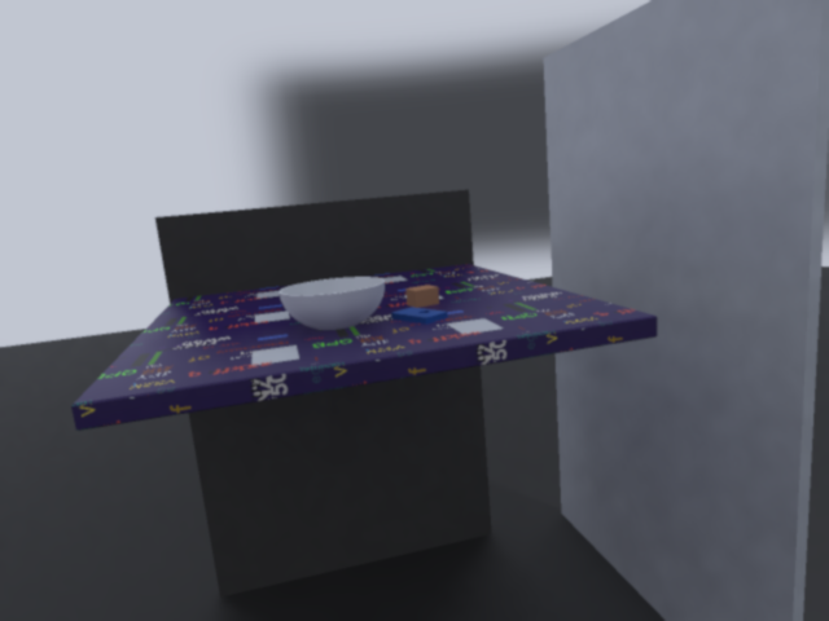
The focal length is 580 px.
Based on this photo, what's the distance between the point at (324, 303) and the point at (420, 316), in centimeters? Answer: ~13.9 centimetres
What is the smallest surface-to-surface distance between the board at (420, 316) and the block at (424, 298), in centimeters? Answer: ~4.2 centimetres
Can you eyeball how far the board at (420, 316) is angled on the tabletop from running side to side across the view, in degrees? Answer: ~48°
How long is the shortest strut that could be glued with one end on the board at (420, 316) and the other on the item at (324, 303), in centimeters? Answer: ~2.2 centimetres
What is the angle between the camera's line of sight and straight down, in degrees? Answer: ~79°
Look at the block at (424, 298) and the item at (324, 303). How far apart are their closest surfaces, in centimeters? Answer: ~7.0 centimetres
